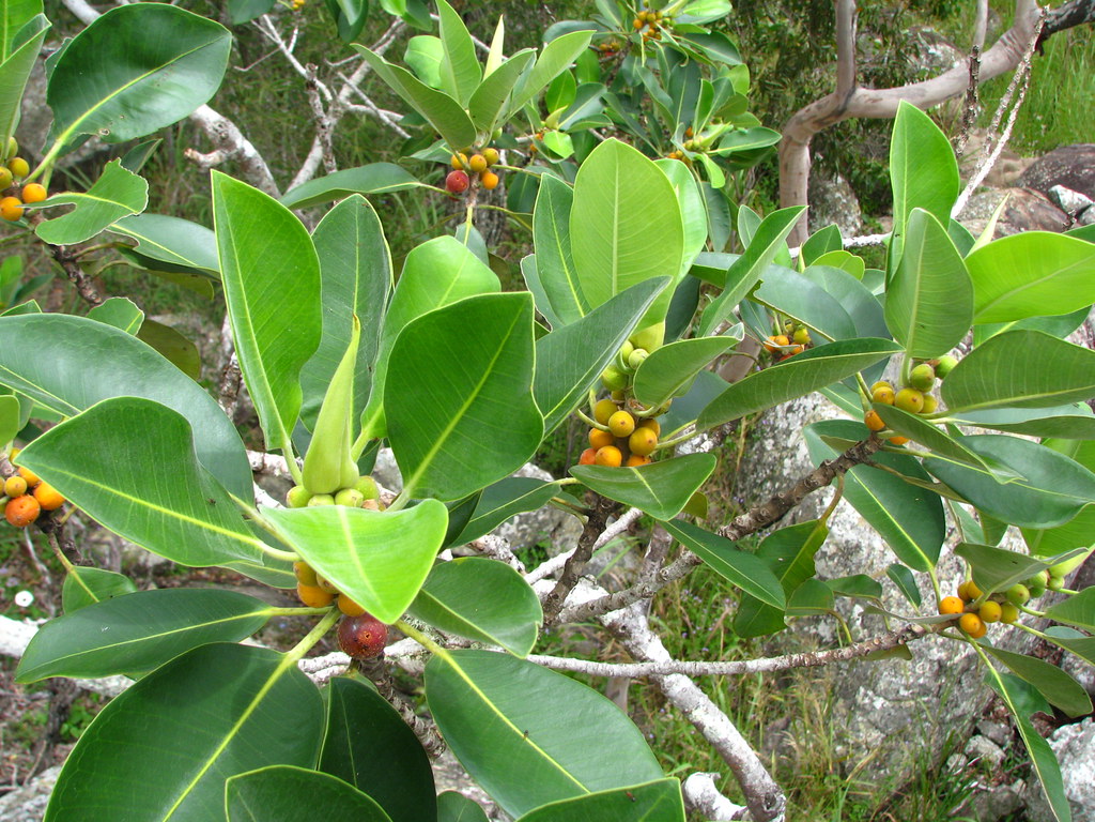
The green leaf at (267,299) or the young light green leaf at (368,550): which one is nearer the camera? The young light green leaf.
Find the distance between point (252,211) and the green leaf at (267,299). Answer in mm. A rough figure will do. 39mm.
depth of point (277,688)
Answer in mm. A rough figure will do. 481mm.
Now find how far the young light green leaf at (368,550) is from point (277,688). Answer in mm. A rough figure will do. 156mm.
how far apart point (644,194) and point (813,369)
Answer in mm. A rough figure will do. 110mm.
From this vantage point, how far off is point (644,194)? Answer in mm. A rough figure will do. 469mm.
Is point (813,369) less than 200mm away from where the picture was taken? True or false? False.
